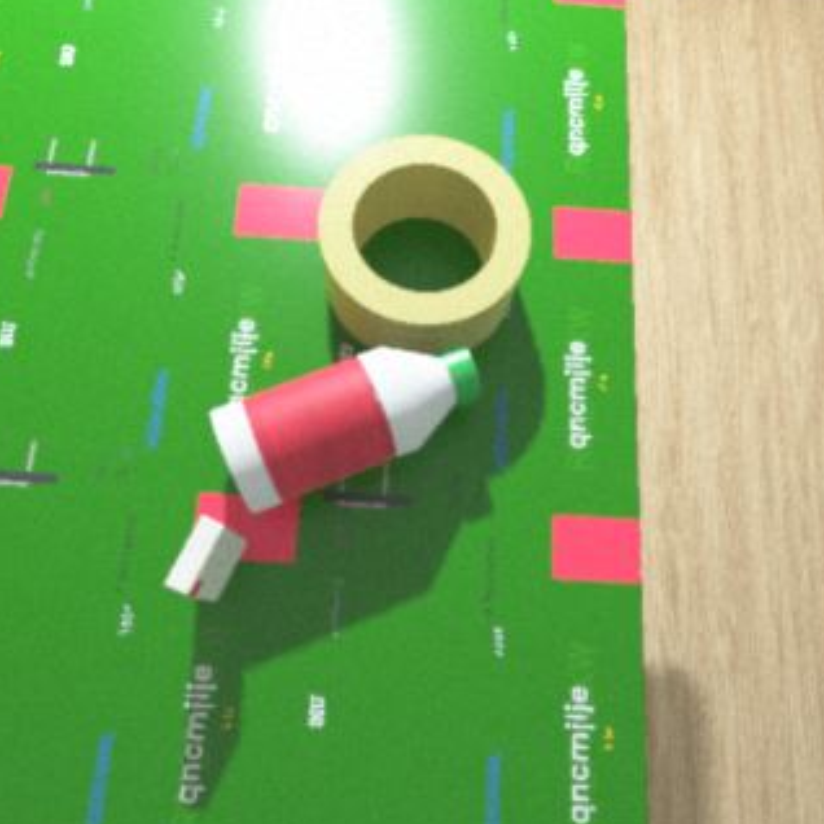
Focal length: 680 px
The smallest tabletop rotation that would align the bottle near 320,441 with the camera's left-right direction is 23 deg.
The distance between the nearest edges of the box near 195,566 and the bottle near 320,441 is 0.013 m.
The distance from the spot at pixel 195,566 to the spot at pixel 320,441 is 0.078 m.
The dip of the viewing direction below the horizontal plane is 71 deg.
